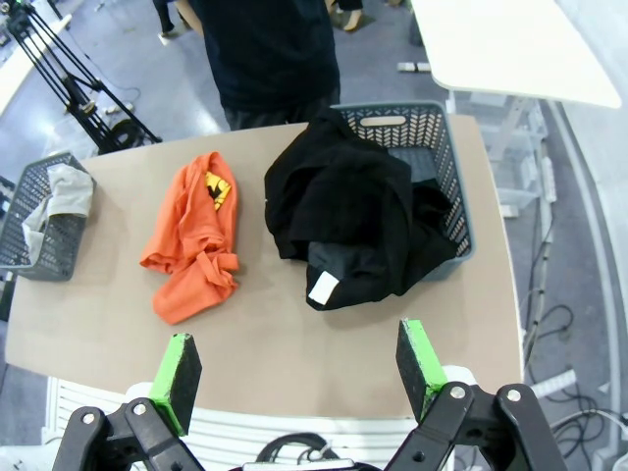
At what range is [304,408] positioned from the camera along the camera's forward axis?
539 mm

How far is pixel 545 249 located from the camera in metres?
1.424

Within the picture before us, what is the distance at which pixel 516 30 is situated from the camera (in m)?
0.841

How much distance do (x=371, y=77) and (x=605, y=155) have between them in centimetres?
143.7

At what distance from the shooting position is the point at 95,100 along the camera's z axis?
92.77 inches

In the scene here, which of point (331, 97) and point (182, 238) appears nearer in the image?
point (182, 238)

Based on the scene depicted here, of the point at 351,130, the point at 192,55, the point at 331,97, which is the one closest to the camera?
the point at 351,130

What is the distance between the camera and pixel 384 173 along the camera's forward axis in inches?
17.46

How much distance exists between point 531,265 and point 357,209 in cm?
133.5

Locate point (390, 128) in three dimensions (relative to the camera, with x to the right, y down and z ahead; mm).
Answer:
(148, -225, 648)

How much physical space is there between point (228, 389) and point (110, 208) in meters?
0.521

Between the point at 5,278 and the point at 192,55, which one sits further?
the point at 192,55

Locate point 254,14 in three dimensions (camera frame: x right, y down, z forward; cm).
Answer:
(-13.0, -51.4, 66.9)

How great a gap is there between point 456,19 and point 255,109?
2.249ft

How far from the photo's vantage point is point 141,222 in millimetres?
732

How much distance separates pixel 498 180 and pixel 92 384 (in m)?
1.818

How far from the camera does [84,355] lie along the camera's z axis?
0.632 m

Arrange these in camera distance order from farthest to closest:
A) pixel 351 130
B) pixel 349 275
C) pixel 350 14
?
1. pixel 350 14
2. pixel 351 130
3. pixel 349 275

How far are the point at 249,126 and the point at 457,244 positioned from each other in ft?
2.263

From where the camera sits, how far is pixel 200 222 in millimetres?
641

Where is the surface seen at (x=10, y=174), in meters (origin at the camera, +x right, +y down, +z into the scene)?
(-2.706, -0.639, 2.308)

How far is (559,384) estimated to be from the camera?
3.902 ft
